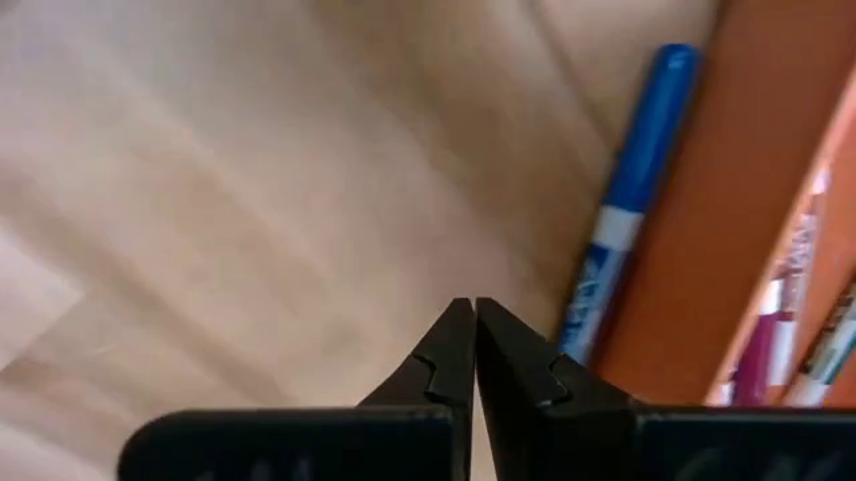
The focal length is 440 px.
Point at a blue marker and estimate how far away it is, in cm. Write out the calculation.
Pixel: (629, 187)
Endpoints: (605, 193), (649, 209)
Span in the image = √((649 − 605)² + (209 − 193)²) = 47 px
Physical span ≈ 1.4 cm
Depth = focal length × physical span ÷ span in the image = 440 × 1.4 ÷ 47 = 13.1 cm
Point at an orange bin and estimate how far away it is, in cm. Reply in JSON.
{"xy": [708, 201], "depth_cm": 11.4}
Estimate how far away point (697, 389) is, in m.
0.107
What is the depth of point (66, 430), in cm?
12.1
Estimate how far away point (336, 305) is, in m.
0.128
